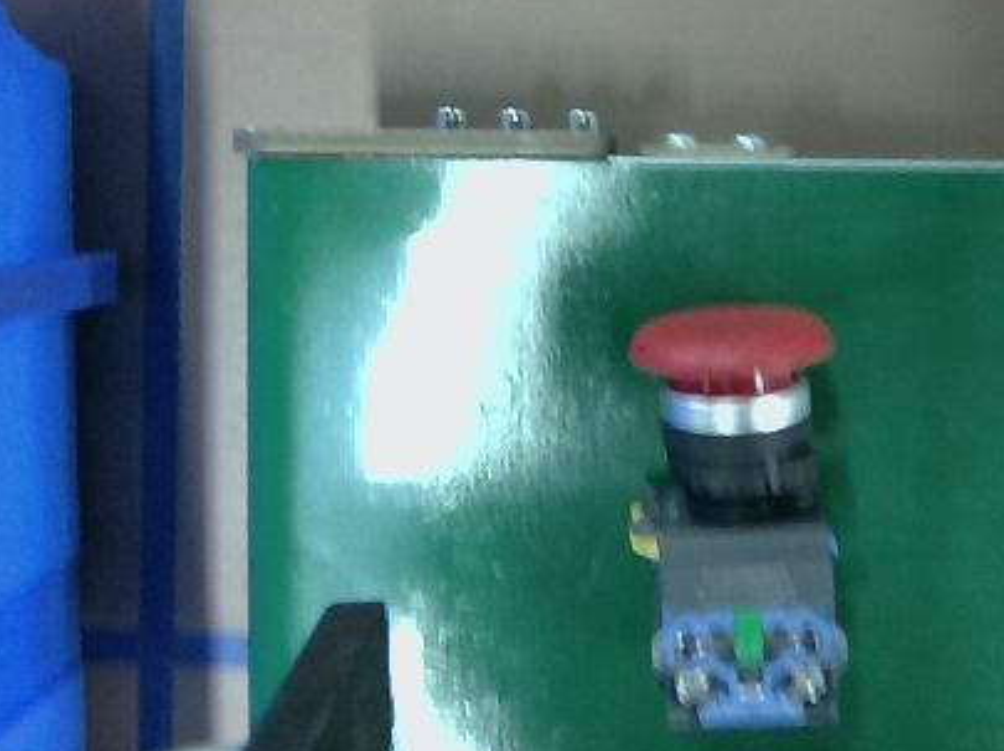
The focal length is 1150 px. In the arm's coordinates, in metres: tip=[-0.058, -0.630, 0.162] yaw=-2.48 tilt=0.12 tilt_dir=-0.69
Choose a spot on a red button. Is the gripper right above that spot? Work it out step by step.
Red button: at (735, 479)
Going straight down, the gripper lands at: (734, 491)
Error right in the image ≈ 0.000 m
Error up in the image ≈ 0.002 m
Image right, in the arm's axes = (cos(yaw), sin(yaw)) = (cos(-2.48), sin(-2.48)) = (-0.789, -0.614)
Image up, in the arm's axes = (-sin(yaw), cos(yaw)) = (0.614, -0.789)
Move = error right × image right + error up × image up = 0.000 × (-0.789, -0.614) + 0.002 × (0.614, -0.789) = (0.001, -0.002) m
Goal = tip + move = (-0.058, -0.630) + (0.001, -0.002) = (-0.057, -0.632) m
Length of the move = √(0.001² + (-0.002)²) = 0.002 m
Lined up (within 0.02 m)? 0.002 < 0.02, so yes
